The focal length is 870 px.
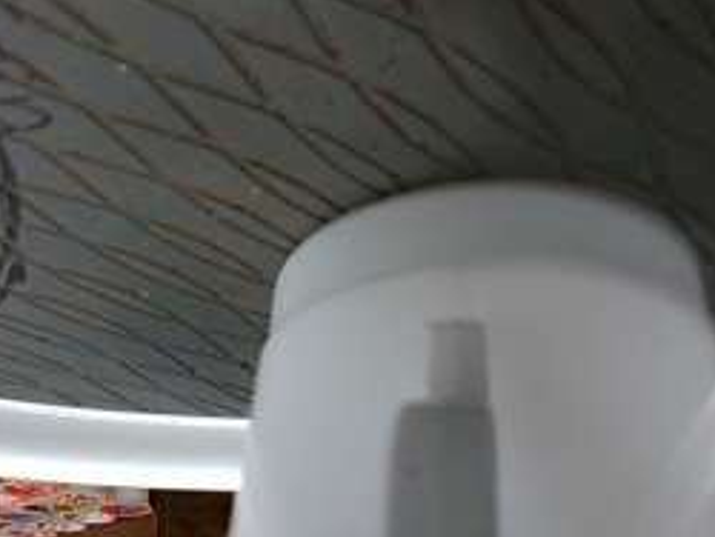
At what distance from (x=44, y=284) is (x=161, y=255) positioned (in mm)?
21

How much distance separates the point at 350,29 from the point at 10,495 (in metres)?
0.772

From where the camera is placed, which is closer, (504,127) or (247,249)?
(504,127)

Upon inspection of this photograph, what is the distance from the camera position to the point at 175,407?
17.5 centimetres

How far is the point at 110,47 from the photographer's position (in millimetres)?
90

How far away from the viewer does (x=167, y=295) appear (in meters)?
0.136

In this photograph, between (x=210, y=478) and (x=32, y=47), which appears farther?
(x=210, y=478)

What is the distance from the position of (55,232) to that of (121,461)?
0.243ft

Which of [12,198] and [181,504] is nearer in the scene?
[12,198]

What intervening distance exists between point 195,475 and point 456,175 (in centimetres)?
10.3

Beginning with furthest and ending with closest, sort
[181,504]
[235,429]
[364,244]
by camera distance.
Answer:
1. [181,504]
2. [235,429]
3. [364,244]

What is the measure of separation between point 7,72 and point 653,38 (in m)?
0.067

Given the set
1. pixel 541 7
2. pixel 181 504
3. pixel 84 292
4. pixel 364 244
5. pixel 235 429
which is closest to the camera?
pixel 541 7

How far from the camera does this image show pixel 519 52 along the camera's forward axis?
92 millimetres

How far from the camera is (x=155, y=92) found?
0.096m

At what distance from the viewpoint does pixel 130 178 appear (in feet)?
0.359

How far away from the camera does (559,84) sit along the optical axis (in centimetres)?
9.6

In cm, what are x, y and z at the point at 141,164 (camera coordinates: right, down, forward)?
(-2.6, -1.3, 10.7)

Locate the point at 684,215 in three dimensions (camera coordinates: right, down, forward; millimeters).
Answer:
(44, -7, 118)

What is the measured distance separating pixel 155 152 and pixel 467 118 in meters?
0.037

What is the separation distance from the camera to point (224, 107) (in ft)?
0.322

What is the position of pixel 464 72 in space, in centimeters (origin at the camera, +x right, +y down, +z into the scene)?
(1.1, -2.1, 9.4)

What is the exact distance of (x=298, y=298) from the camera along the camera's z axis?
0.384 ft
